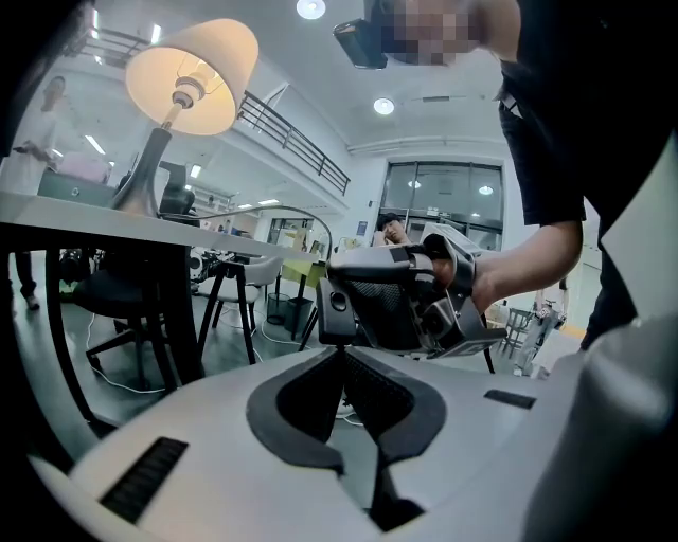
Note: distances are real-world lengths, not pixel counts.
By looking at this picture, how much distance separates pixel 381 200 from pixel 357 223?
41.80 inches

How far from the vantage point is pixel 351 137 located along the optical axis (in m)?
4.36

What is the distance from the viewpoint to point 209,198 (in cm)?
225.6

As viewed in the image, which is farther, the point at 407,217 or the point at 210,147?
the point at 407,217

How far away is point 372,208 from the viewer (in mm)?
4580

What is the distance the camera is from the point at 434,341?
13.4 cm

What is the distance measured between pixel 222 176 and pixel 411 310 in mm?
4738

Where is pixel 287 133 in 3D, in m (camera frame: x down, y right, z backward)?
(-3.180, -1.158, -2.958)

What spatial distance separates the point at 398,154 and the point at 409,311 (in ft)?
18.57

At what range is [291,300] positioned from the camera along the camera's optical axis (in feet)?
4.68

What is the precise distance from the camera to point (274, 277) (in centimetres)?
97.1

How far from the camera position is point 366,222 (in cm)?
465.9

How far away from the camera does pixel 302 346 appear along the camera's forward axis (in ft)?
3.42

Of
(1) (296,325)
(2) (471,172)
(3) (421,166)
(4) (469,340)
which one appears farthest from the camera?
(3) (421,166)

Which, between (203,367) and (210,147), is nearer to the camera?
(203,367)

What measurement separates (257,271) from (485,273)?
89.6 centimetres

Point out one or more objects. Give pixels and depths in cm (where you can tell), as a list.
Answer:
- wheeled office chair (116, 301)
- railed gallery (292, 131): 306.7 cm
- long white table (127, 224)
- lit lamp (191, 69)

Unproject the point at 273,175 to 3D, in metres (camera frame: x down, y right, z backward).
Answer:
(-2.164, -1.439, -3.170)
